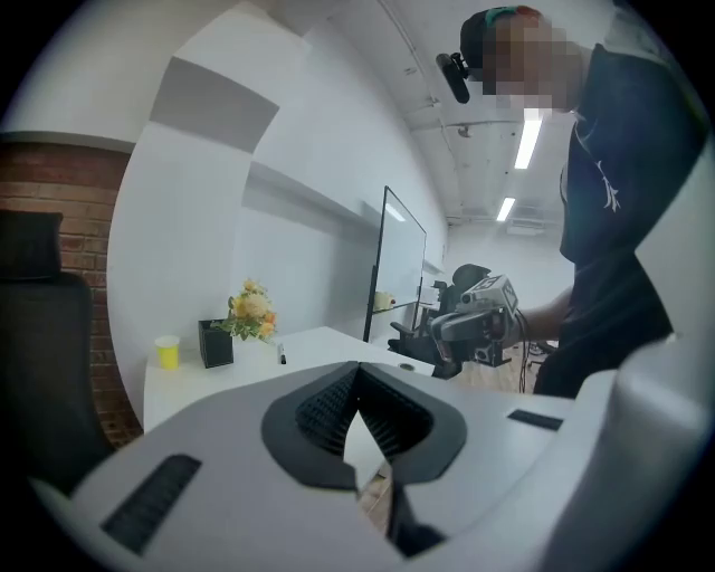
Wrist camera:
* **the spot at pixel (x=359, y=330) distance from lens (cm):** 161.0
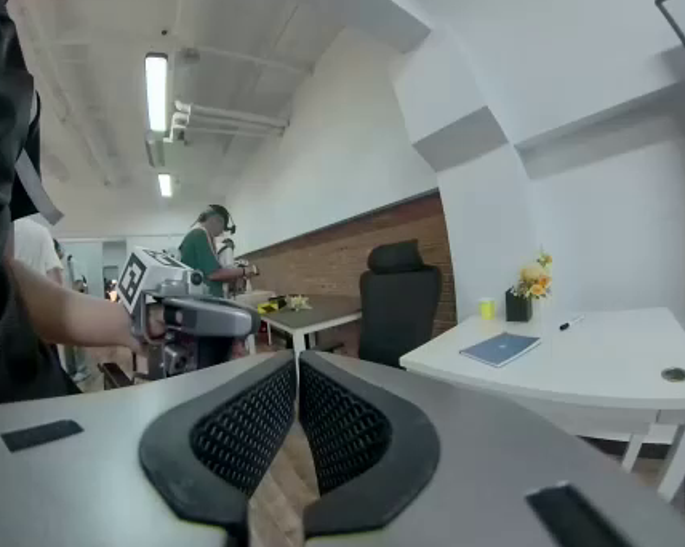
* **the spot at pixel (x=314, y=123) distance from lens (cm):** 193.0
